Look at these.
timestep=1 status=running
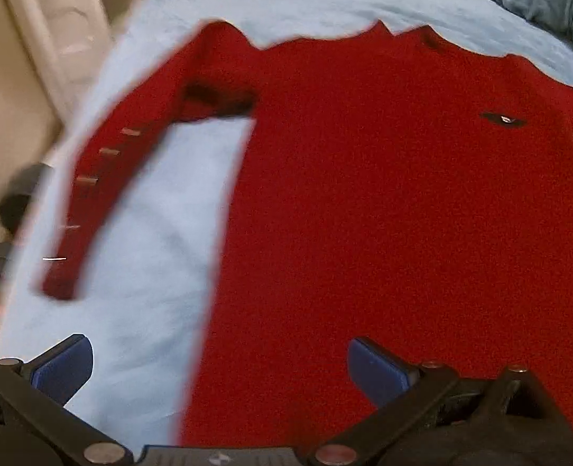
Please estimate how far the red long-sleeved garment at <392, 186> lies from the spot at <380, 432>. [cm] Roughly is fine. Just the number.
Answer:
30
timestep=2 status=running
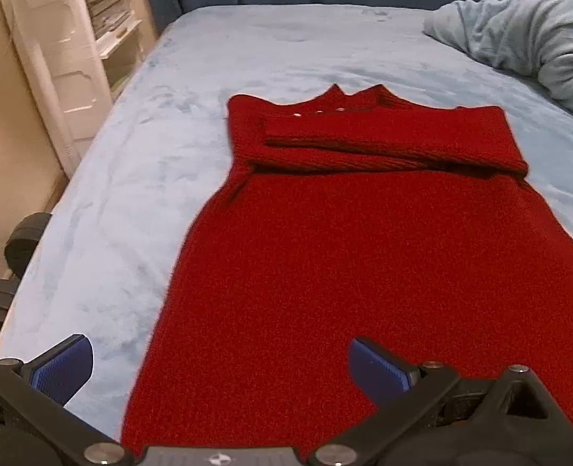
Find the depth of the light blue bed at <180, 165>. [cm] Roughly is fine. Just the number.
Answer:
53
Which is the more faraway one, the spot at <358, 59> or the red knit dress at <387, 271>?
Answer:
spot at <358, 59>
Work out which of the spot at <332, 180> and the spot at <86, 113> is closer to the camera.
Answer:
spot at <332, 180>
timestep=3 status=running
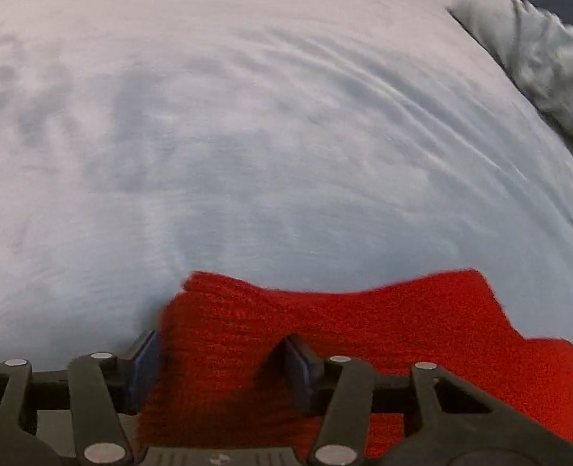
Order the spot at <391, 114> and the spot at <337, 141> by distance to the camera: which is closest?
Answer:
spot at <337, 141>
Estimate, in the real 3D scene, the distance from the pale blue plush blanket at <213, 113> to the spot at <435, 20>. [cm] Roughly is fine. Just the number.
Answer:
61
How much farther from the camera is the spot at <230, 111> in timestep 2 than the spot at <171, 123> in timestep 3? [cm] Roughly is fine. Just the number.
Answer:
31
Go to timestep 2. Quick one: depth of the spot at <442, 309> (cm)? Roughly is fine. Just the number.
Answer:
36
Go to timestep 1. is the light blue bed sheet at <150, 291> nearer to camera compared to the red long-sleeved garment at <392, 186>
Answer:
Yes
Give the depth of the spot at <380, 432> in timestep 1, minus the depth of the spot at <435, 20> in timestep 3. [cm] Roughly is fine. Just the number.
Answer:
-59
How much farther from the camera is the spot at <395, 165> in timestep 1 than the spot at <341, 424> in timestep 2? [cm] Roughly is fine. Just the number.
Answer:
10
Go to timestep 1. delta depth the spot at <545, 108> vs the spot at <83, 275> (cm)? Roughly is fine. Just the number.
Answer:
15
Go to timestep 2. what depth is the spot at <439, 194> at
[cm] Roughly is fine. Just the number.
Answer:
48
